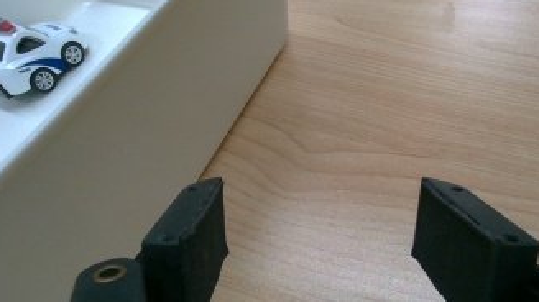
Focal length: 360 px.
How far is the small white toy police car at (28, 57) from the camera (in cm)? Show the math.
Actual size ~ 4.3 cm
Edge pixels: (26, 92), (31, 25)
Size in pixels = sqrt((31 - 26)**2 + (92 - 25)**2) = 67 px
Depth = focal length * actual size / size in pixels = 360 * 4.3 / 67 = 23.1 cm
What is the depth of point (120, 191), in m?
0.129
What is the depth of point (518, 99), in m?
0.190
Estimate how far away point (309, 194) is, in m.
0.176
